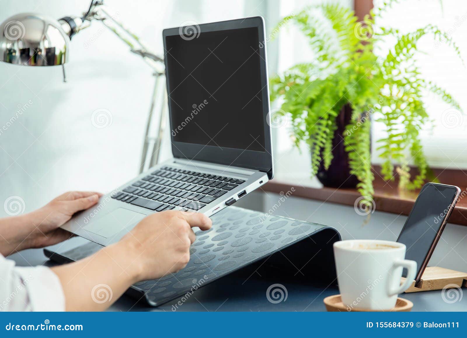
<question>Camera-to-wooden coaster range?
a) 55 in
b) 29 in</question>
<answer>b)</answer>
<question>Give the true size of the laptop stand near (238,253) along its longest axis.
a) 21 in
b) 15 in</question>
<answer>b)</answer>
<question>The laptop keyboard near (176,190) to the dark plant pot near (339,157), how far?
a) 15 in
b) 30 in
c) 59 in</question>
<answer>a)</answer>
